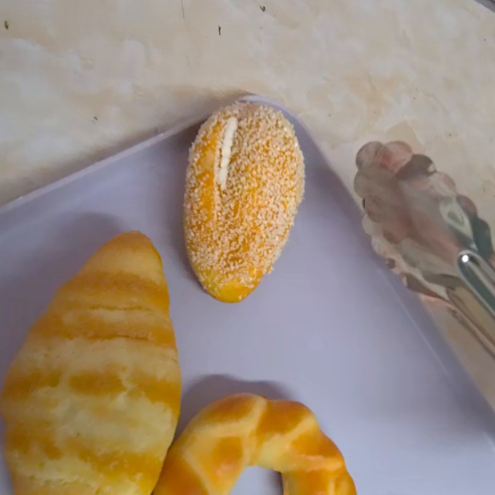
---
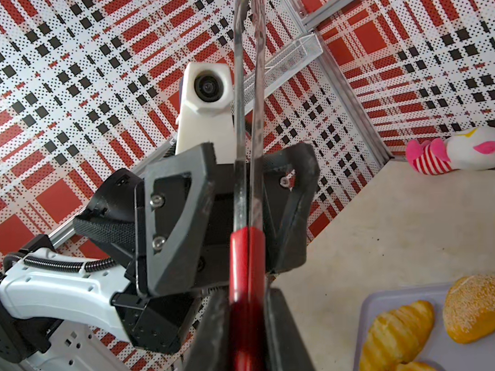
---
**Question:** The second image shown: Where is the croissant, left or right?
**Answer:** right

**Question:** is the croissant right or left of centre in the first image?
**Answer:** left

